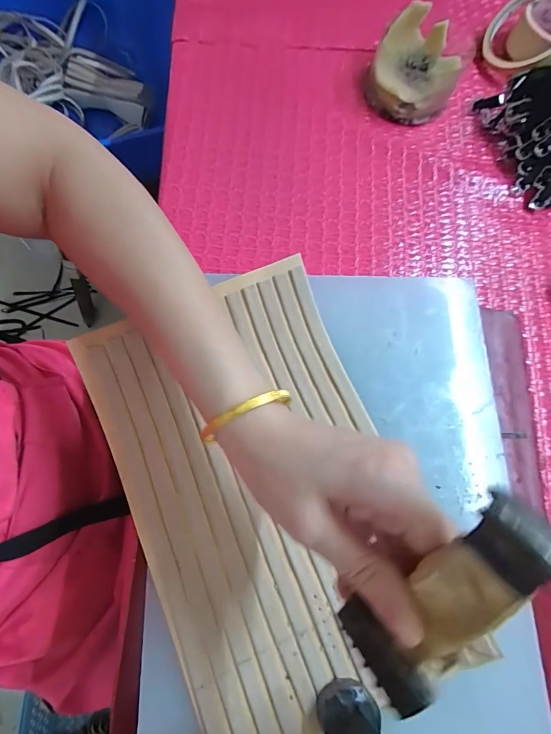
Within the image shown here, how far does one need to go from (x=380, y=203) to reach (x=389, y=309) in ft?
0.500

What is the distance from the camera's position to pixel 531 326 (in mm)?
364

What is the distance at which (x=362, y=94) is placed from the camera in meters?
0.440

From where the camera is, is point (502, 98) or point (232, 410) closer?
point (232, 410)

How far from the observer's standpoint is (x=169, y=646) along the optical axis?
0.203m

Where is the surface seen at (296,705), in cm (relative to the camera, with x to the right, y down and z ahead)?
(1.3, 21.3, 20.0)

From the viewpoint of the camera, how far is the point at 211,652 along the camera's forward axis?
0.664ft

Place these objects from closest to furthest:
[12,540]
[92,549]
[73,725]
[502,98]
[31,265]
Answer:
[12,540] < [92,549] < [502,98] < [73,725] < [31,265]

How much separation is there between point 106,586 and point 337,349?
1.085ft

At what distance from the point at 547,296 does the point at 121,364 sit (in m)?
0.402

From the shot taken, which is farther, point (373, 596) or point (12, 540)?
point (12, 540)

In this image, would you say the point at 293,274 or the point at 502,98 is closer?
the point at 293,274

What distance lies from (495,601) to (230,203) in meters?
0.657

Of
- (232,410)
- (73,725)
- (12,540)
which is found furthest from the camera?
(73,725)

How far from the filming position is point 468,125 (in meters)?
0.443

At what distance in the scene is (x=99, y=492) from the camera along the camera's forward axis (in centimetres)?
33.2

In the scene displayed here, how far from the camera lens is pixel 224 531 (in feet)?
0.754

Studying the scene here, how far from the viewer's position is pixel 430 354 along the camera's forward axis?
0.296 m

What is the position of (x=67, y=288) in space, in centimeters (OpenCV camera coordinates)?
(-66.5, -24.0, 107.8)

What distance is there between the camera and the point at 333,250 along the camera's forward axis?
367mm

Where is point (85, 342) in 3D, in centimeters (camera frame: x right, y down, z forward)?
(-13.8, -1.6, 24.2)

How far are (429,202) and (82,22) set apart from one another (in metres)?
0.946

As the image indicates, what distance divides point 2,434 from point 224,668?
0.220m
